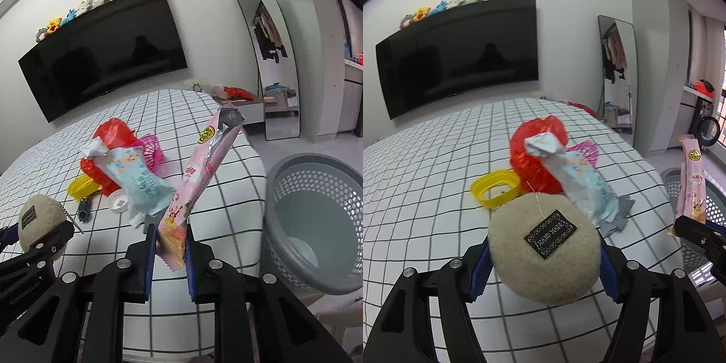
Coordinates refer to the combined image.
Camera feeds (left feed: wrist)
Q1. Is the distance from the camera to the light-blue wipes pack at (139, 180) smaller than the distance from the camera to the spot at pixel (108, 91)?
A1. yes

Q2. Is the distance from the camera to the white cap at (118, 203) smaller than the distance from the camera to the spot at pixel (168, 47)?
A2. yes

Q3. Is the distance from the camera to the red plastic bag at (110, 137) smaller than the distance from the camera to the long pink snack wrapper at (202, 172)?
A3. no

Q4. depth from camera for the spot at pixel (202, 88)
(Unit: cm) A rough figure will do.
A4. ~136 cm

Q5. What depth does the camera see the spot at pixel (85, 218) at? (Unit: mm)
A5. ~234 mm

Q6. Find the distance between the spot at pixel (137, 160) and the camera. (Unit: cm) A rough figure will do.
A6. ~23 cm

